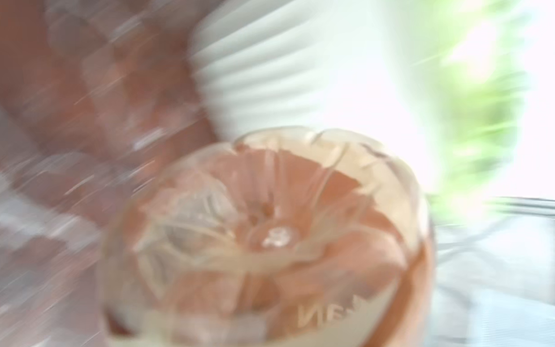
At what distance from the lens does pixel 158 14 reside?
0.367 m

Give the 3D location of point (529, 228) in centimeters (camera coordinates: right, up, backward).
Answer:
(66.5, -13.5, -72.4)

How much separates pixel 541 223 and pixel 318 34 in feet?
2.781

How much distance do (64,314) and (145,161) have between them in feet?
0.526

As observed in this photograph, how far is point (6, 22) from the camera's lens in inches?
11.29

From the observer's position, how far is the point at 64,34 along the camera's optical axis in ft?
1.026

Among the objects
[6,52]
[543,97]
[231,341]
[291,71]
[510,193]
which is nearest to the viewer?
[231,341]

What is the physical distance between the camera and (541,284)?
649 mm

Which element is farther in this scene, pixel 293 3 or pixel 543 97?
pixel 543 97

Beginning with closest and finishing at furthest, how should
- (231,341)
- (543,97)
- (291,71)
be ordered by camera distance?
(231,341) → (291,71) → (543,97)

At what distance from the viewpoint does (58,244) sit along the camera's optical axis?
0.311m

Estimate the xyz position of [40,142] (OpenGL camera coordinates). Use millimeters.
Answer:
(-215, 26, -302)

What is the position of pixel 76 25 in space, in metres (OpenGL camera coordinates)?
(-0.193, 0.134, -0.318)

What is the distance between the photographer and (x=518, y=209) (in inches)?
29.90

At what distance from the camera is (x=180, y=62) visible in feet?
1.262

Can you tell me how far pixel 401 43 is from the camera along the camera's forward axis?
17.7 cm

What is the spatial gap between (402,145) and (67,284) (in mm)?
335

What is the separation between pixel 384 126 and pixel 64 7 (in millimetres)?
318

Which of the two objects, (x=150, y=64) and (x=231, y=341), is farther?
(x=150, y=64)

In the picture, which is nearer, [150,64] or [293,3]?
[293,3]

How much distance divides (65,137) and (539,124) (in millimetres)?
764

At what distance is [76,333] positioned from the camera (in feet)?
1.054

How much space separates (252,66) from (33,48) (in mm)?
194
